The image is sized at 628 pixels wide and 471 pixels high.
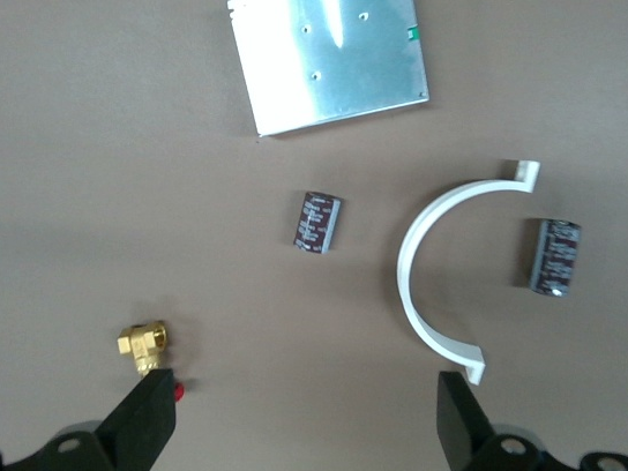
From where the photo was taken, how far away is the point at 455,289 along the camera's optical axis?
40.0 centimetres

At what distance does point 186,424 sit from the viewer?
0.447 meters

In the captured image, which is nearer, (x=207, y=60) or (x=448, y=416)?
(x=448, y=416)

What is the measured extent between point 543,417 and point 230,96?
41.6 cm

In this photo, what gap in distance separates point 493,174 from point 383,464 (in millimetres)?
302

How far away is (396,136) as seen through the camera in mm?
371

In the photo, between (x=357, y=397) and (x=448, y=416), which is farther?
(x=357, y=397)

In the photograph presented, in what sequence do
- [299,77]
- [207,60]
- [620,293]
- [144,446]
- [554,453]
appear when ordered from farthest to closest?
1. [554,453]
2. [620,293]
3. [207,60]
4. [299,77]
5. [144,446]

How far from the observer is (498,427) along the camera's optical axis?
0.430 m

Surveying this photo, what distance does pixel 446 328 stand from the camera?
0.409 meters

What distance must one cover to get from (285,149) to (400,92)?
0.107 metres

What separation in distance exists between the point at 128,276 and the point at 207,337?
90mm

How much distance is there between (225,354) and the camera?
42.7 cm

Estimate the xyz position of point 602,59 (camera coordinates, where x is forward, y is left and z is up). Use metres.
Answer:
(0.347, -0.233, 0.143)

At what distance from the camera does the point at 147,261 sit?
1.341 feet

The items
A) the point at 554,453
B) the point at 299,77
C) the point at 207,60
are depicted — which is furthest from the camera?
the point at 554,453

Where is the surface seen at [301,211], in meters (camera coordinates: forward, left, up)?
(0.370, 0.010, 0.020)

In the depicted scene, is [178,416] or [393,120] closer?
[393,120]

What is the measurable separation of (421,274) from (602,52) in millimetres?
233

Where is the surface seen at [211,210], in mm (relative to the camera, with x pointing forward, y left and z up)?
(394, 89, 22)

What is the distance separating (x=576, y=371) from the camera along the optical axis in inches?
16.24

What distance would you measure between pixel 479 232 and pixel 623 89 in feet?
0.538

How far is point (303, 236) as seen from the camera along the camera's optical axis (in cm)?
36.8
